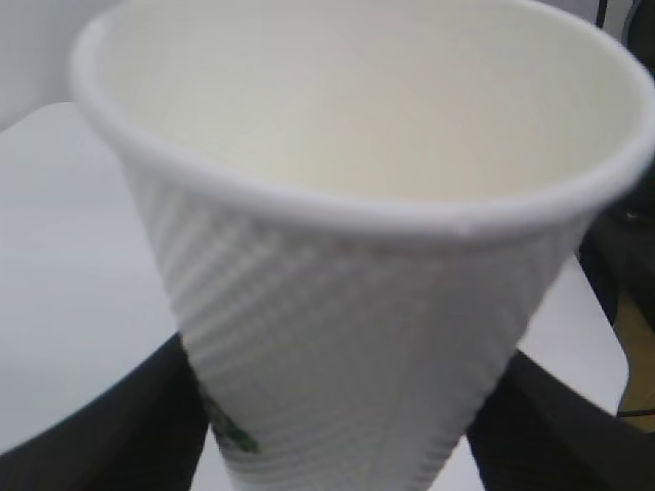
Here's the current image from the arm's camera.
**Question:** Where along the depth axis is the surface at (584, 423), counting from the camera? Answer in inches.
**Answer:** 3.0 inches

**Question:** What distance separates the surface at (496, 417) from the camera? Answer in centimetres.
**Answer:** 9.6 centimetres

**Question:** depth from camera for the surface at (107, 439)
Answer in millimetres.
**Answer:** 73 millimetres

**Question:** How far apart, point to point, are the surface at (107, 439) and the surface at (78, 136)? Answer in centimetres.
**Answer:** 55.8 centimetres

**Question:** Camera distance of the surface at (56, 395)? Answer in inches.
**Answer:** 10.9 inches

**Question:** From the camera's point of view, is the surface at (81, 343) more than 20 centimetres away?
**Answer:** yes

